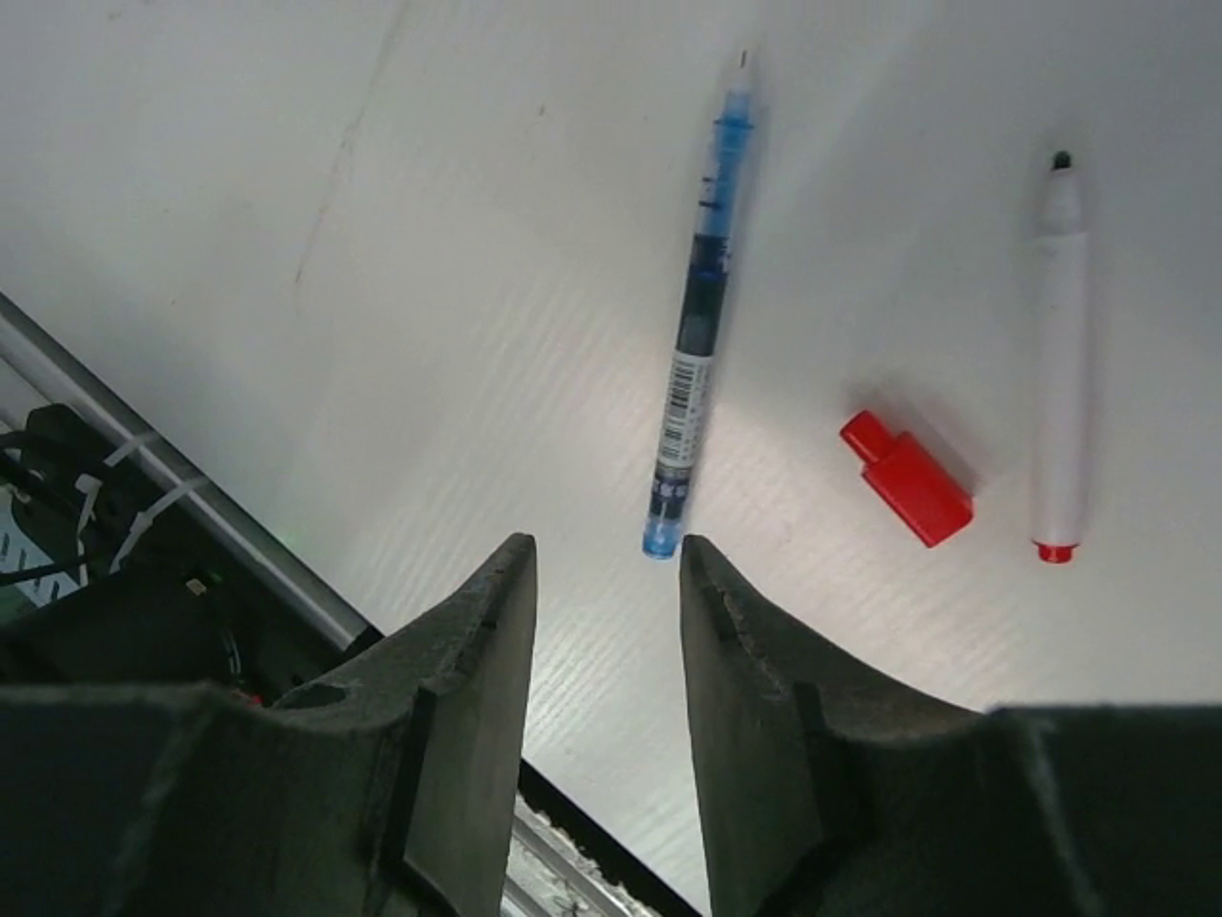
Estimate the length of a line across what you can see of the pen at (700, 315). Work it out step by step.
True size ≈ 12.4 cm
Opposite edges: (660, 558), (744, 52)
Apparent size = sqrt((744 - 660)^2 + (558 - 52)^2) = 513 px
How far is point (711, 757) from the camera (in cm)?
9.8
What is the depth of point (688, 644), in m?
0.122
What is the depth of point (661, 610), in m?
0.218
